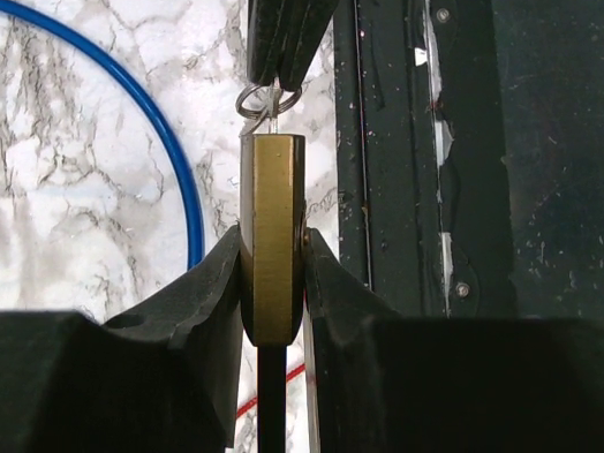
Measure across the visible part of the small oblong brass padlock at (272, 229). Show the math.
Actual span ≈ 4.4 cm
Endpoints: (272, 134), (272, 345)
Apparent span = 345 − 134 = 211 px
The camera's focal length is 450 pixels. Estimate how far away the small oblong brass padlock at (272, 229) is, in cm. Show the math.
Distance from the camera = focal length × actual span ÷ apparent span = 450 × 4.4 ÷ 211 = 9.4 cm
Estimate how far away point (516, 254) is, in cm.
38.8
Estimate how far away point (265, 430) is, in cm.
10.7
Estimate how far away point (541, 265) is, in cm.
38.9
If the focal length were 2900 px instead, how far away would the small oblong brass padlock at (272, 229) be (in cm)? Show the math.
Distance from the camera = focal length × actual span ÷ apparent span = 2900 × 4.4 ÷ 211 = 60.5 cm
